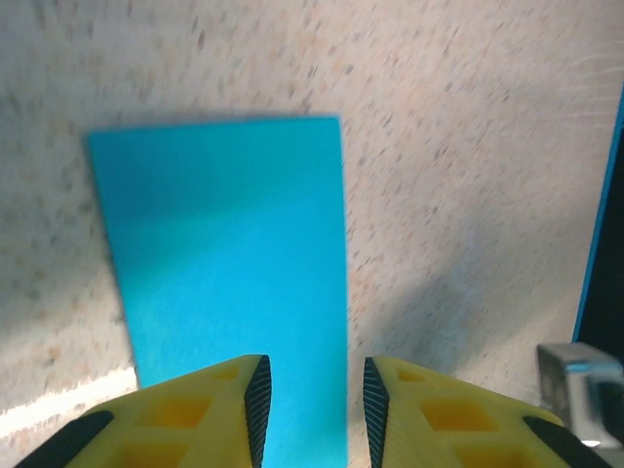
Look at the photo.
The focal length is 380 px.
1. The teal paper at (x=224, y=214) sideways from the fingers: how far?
Left by 3.2 cm.
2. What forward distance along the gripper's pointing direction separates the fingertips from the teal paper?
Around 5.2 cm.
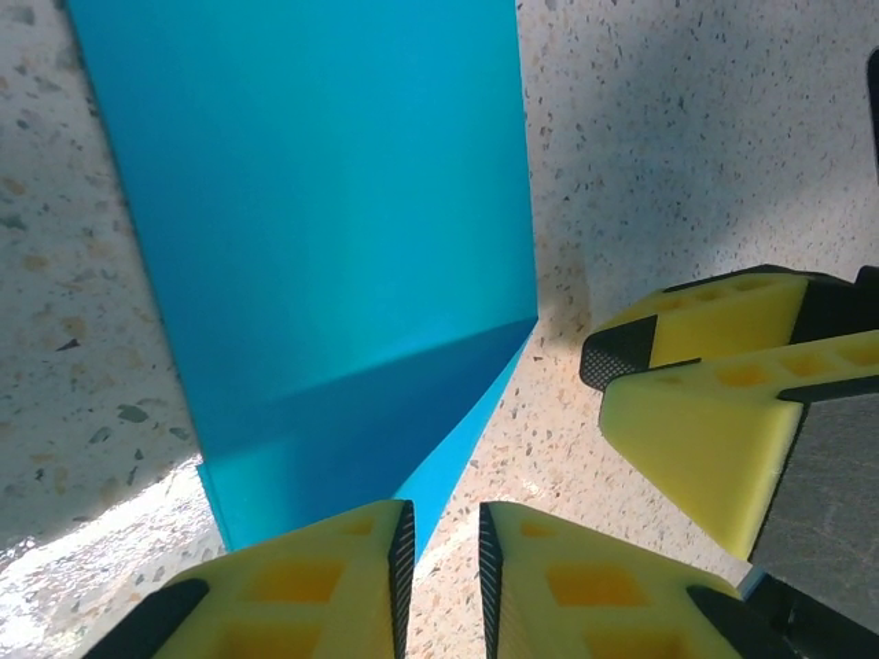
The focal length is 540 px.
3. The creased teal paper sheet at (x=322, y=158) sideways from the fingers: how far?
Left by 2.6 cm.
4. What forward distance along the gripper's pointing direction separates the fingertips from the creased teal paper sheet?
Around 4.5 cm.
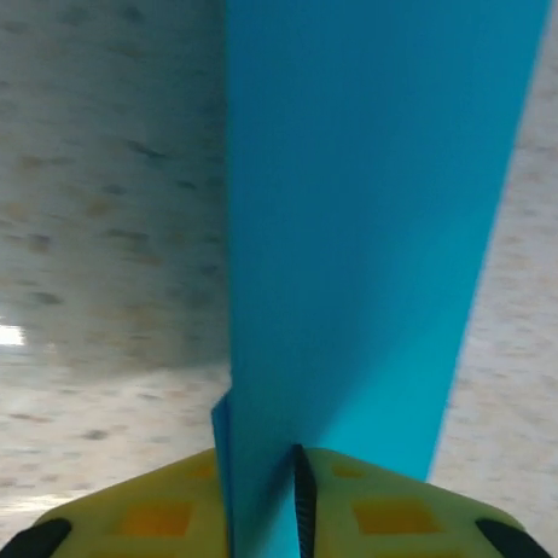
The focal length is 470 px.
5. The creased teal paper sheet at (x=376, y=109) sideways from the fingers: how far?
Right by 2.1 cm.
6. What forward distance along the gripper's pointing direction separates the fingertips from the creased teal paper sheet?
Around 3.2 cm.
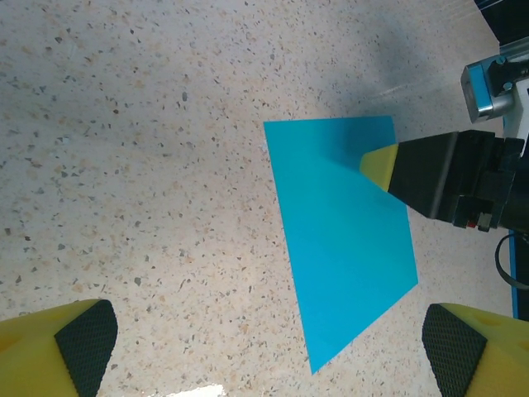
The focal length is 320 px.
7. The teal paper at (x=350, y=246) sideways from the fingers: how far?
Right by 7.1 cm.
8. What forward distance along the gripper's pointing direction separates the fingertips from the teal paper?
Around 16.6 cm.
